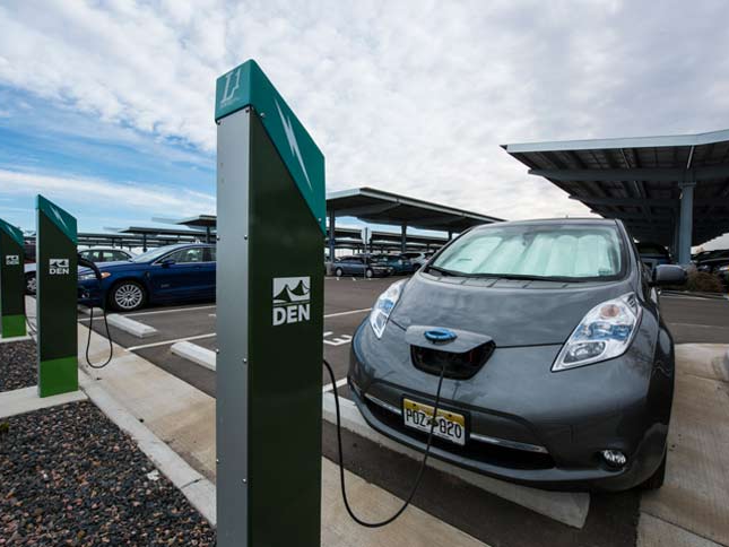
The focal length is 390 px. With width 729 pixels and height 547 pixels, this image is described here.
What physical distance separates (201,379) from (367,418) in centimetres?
208

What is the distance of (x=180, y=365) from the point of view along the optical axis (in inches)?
149

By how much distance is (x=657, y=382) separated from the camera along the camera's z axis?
162cm

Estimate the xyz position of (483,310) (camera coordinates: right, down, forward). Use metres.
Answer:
(0.60, 0.19, 1.97)

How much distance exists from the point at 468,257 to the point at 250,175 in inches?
84.7

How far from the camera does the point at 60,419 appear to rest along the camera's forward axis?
2500 mm

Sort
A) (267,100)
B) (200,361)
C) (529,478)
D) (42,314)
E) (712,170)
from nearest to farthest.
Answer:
(267,100)
(529,478)
(42,314)
(200,361)
(712,170)

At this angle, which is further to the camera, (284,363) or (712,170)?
(712,170)

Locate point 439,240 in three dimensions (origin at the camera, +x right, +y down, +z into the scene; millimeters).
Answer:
(9983, -4478, 52115)

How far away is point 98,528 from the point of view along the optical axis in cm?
154

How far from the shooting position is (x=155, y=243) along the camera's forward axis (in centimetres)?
5131

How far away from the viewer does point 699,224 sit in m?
33.5

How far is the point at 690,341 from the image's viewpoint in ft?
16.3

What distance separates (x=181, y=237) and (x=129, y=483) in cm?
5171

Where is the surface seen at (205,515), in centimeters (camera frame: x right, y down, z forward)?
(-68, 103, 163)

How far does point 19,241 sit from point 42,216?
3196 millimetres

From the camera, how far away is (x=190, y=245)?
7.92 m

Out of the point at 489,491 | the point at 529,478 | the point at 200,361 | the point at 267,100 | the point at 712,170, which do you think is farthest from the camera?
the point at 712,170

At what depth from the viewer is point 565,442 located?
148 centimetres

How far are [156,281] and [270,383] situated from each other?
24.0ft

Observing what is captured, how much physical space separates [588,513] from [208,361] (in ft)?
10.4

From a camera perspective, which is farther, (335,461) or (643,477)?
(335,461)
